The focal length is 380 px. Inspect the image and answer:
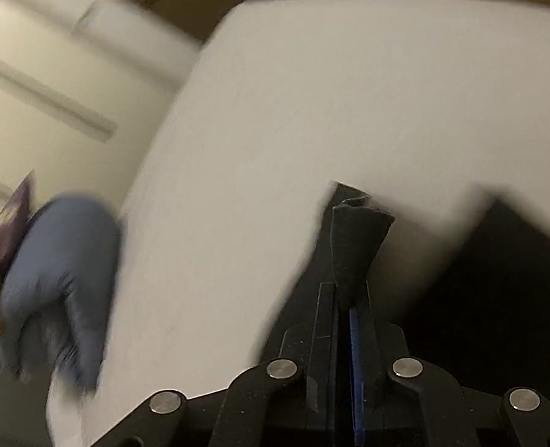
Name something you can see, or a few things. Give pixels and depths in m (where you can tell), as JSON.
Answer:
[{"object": "sheet", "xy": [414, 77]}, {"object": "quilted cover", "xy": [60, 279], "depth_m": 0.823}]

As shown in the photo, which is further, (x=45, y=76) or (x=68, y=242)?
(x=45, y=76)

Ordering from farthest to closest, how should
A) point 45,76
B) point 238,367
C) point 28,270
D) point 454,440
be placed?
point 45,76, point 28,270, point 238,367, point 454,440

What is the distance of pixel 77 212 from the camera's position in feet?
3.372

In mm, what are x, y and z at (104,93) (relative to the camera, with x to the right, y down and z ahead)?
(-985, -693, 1886)

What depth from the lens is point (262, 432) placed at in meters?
0.065

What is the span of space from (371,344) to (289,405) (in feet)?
0.093

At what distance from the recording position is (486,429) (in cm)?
6.3

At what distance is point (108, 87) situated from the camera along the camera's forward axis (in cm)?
188.5

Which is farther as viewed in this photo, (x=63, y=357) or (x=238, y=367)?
(x=63, y=357)

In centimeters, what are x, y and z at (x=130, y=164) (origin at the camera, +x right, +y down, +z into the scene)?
(-84.4, -32.0, 205.4)

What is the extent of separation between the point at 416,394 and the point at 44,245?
3.486ft

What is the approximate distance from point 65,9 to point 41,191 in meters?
1.206

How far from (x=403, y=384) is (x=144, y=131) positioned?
2175mm

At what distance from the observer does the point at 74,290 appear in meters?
0.839

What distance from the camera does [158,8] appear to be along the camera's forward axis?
214.9 centimetres

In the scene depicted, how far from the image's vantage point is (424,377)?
7.6 cm

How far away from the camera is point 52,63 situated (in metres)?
1.718
